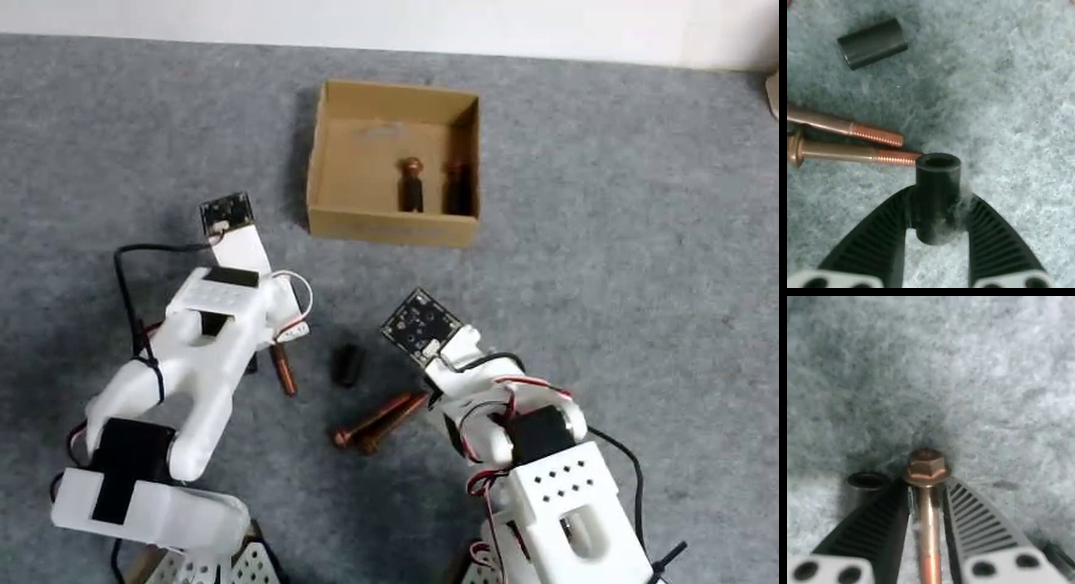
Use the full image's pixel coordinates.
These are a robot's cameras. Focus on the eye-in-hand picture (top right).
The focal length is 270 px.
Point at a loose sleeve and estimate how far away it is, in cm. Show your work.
Pixel: (872, 44)
Edges: (843, 54), (902, 32)
Span in the image = sqrt((902 - 843)**2 + (54 - 32)**2) = 63 px
True span ~ 3.3 cm
Depth = focal length * true span / span in the image = 270 * 3.3 / 63 = 14.1 cm
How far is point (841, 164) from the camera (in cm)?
15.0
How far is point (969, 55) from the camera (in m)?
0.16
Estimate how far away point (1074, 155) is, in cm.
17.7
